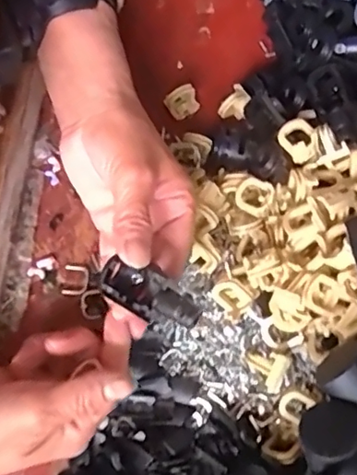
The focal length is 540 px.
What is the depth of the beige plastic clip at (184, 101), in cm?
39.3
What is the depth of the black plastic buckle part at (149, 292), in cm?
27.6
